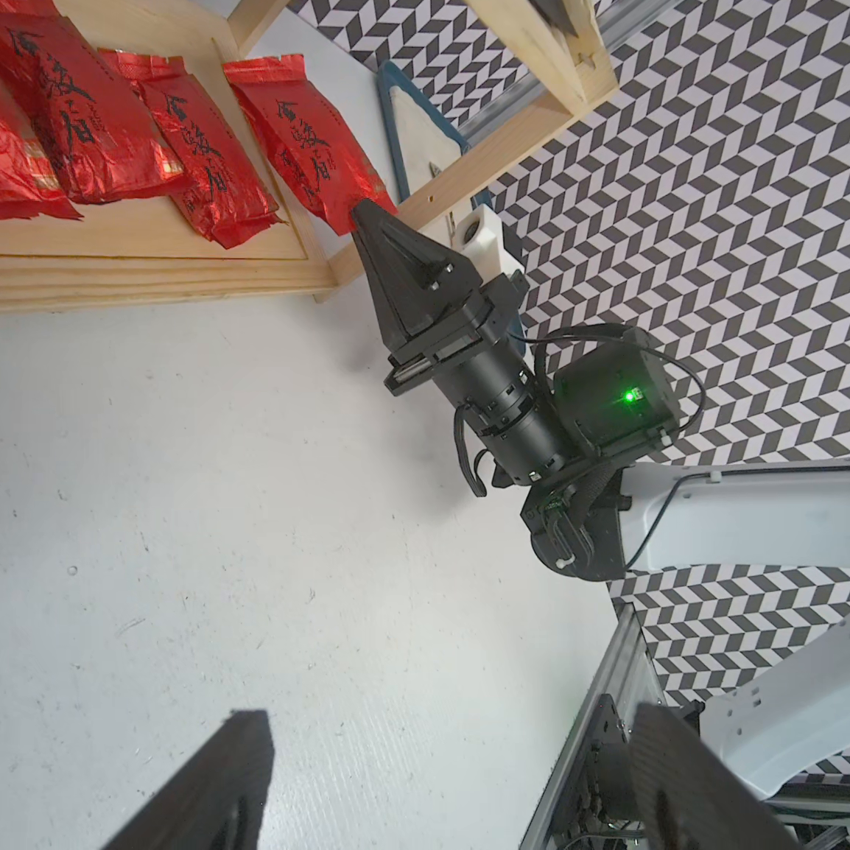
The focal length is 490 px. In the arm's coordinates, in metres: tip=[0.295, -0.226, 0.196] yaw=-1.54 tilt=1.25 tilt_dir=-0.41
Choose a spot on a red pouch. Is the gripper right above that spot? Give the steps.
Red pouch: at (309, 145)
Going straight down, the gripper lands at: (58, 750)
Offset right in the picture ≈ -0.001 m
Offset up in the picture ≈ 0.289 m
Picture right, in the arm's axes = (cos(yaw), sin(yaw)) = (cos(-1.54), sin(-1.54)) = (0.031, -1.000)
Picture up, in the arm's axes = (-sin(yaw), cos(yaw)) = (1.000, 0.031)
Move = offset right × picture right + offset up × picture up = -0.001 × (0.031, -1.000) + 0.289 × (1.000, 0.031) = (0.289, 0.010) m
New position = tip + move = (0.295, -0.226) + (0.289, 0.010) = (0.584, -0.216) m
Distance to move = √(0.289² + 0.010²) = 0.289 m
Lined up (within 0.02 m)? 0.289 ≥ 0.02, so no
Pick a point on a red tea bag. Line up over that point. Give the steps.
Red tea bag: at (226, 203)
Going straight down, the gripper lands at: (58, 750)
Offset right in the picture ≈ -0.023 m, ignoring height (the point only appears right of the landing spot because of the viewpoint)
Offset up in the picture ≈ 0.240 m
Picture right, in the arm's axes = (cos(yaw), sin(yaw)) = (cos(-1.54), sin(-1.54)) = (0.031, -1.000)
Picture up, in the arm's axes = (-sin(yaw), cos(yaw)) = (1.000, 0.031)
Move = offset right × picture right + offset up × picture up = -0.023 × (0.031, -1.000) + 0.240 × (1.000, 0.031) = (0.239, 0.030) m
New position = tip + move = (0.295, -0.226) + (0.239, 0.030) = (0.534, -0.196) m
Distance to move = √(0.239² + 0.030²) = 0.241 m
Lined up to begin with (within 0.02 m)? 0.241 ≥ 0.02, so no
